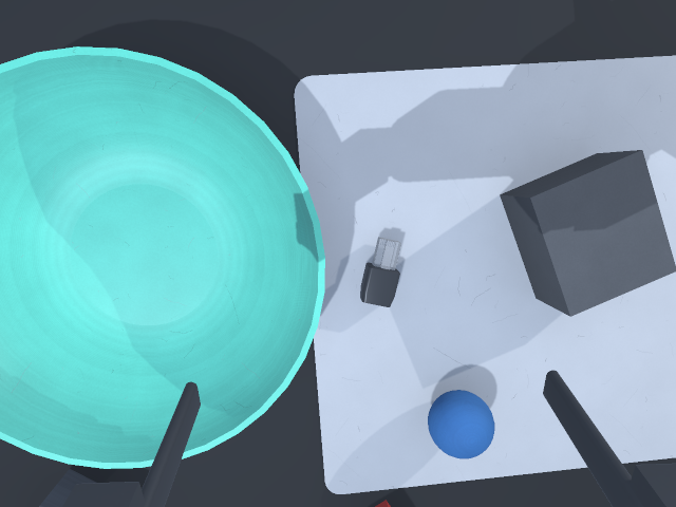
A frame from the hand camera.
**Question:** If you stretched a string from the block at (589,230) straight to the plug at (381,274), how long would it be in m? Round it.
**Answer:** 0.10

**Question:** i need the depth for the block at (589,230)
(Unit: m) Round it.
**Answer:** 0.22

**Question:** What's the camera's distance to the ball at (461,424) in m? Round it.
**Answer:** 0.24

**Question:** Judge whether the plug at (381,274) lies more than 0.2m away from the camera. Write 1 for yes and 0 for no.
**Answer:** 1

